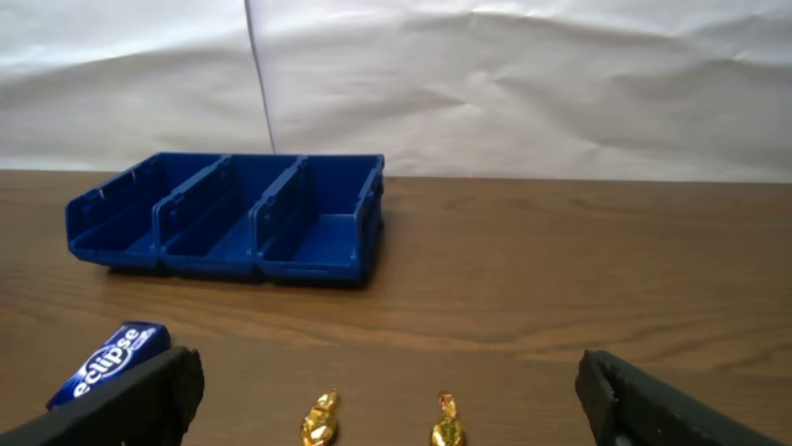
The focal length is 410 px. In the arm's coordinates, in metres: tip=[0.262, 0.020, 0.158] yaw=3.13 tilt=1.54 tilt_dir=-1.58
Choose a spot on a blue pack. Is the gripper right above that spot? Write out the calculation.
Blue pack: at (107, 359)
Going straight down, the gripper lands: below the image
Offset right in the image ≈ -0.213 m
Offset up in the image ≈ 0.125 m
Image right, in the arm's axes = (cos(yaw), sin(yaw)) = (cos(3.13), sin(3.13)) = (-1.000, 0.012)
Image up, in the arm's axes = (-sin(yaw), cos(yaw)) = (-0.012, -1.000)
Move = offset right * image right + offset up * image up = -0.213 * (-1.000, 0.012) + 0.125 * (-0.012, -1.000) = (0.211, -0.128) m
Target = tip + move = (0.262, 0.020) + (0.211, -0.128) = (0.473, -0.108) m
Distance to move = sqrt(0.211^2 + (-0.128)^2) = 0.247 m
Lined up (within 0.02 m)? 0.247 >= 0.02, so no
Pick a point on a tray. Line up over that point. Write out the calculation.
Tray: at (229, 217)
Going straight down, the gripper lands: below the image
Offset right in the image ≈ -0.214 m
Offset up in the image ≈ 0.354 m
Image right, in the arm's axes = (cos(yaw), sin(yaw)) = (cos(3.13), sin(3.13)) = (-1.000, 0.012)
Image up, in the arm's axes = (-sin(yaw), cos(yaw)) = (-0.012, -1.000)
Move = offset right * image right + offset up * image up = -0.214 * (-1.000, 0.012) + 0.354 * (-0.012, -1.000) = (0.210, -0.357) m
Target = tip + move = (0.262, 0.020) + (0.210, -0.357) = (0.472, -0.337) m
Distance to move = sqrt(0.210^2 + (-0.357)^2) = 0.414 m
Lined up before the move (within 0.02 m)? 0.414 >= 0.02, so no
